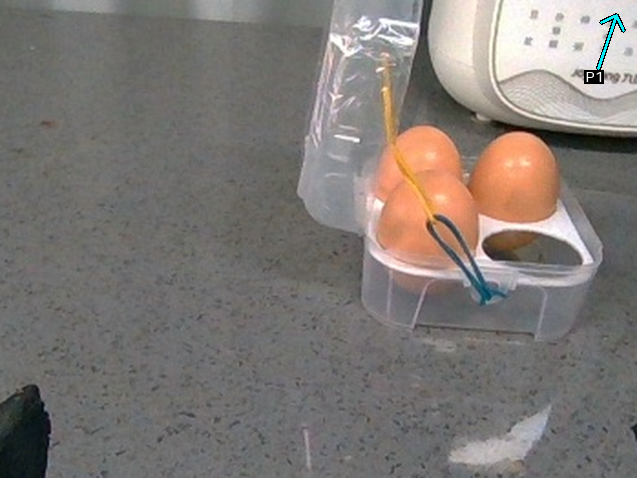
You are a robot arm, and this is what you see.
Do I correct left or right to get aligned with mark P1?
right
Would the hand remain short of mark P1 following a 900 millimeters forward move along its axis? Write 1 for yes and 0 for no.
0
